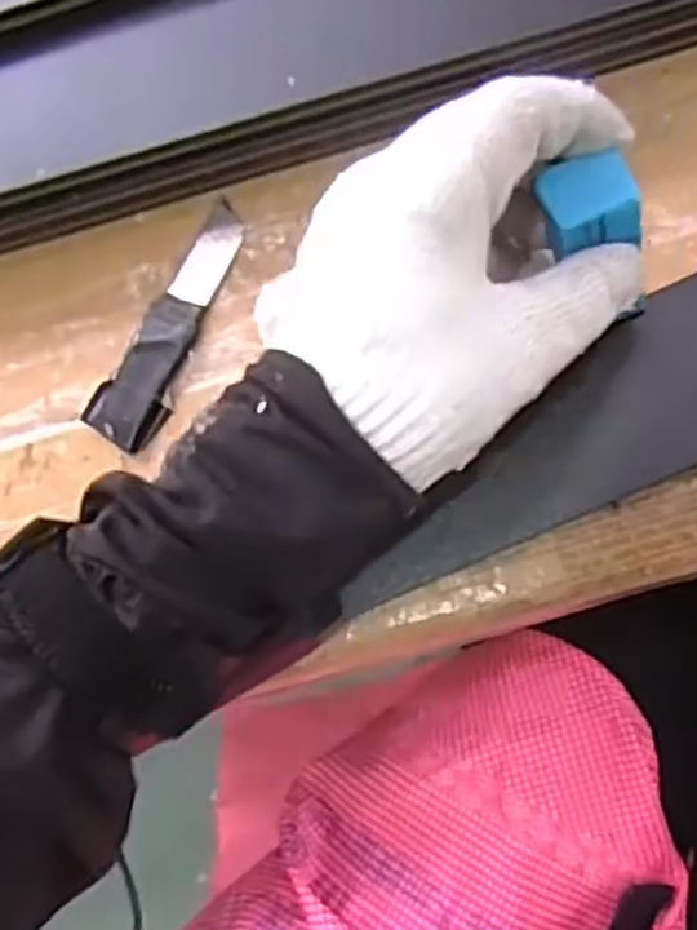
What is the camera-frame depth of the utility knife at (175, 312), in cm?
37.2
